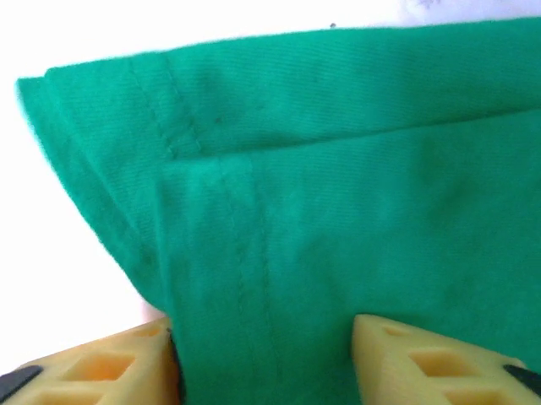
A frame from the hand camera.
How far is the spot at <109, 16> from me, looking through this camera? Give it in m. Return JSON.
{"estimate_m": 0.072}
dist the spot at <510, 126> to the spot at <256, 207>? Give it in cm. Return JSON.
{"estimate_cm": 6.3}
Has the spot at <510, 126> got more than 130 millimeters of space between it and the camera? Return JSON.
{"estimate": false}
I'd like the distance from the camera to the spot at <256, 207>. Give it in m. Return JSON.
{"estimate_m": 0.074}
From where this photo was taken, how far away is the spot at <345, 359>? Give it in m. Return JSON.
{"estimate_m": 0.091}
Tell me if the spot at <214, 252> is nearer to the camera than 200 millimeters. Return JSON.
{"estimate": true}
